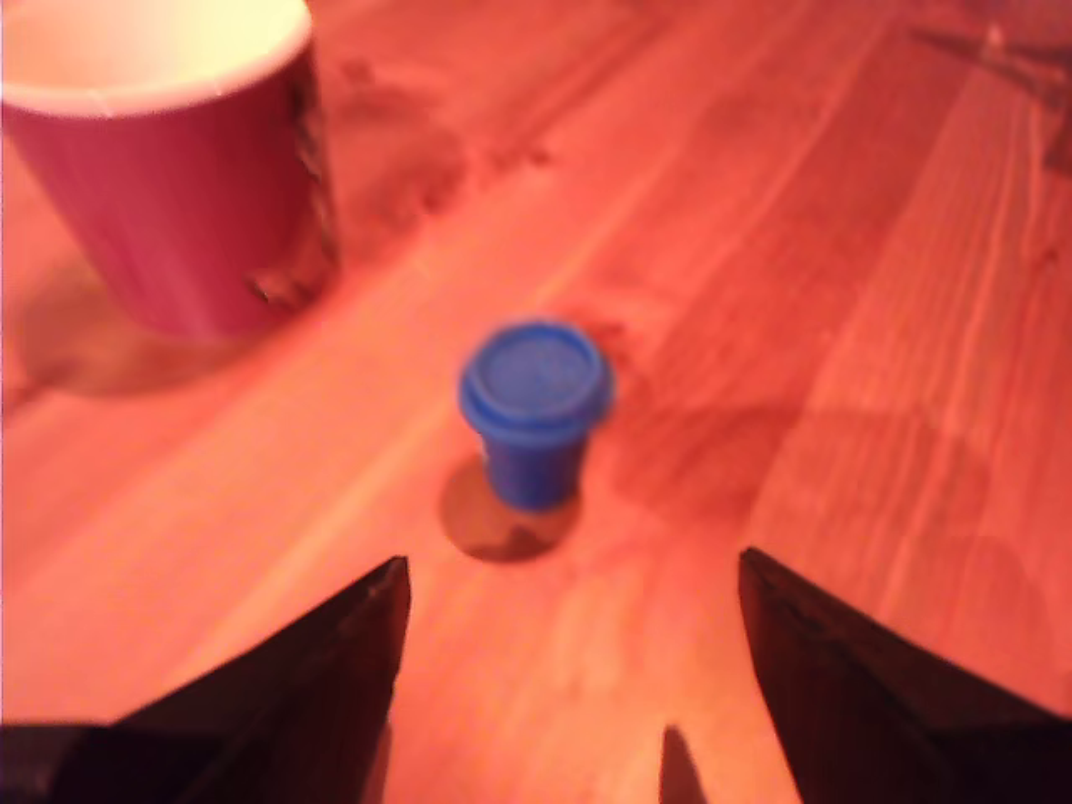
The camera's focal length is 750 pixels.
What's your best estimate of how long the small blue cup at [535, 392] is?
1.8 inches.

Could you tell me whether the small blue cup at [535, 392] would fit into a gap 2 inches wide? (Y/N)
Y.

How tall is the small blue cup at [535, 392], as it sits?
1.6 inches.

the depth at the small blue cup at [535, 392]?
6.5 inches.

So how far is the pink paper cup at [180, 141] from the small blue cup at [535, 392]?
4.0 inches.

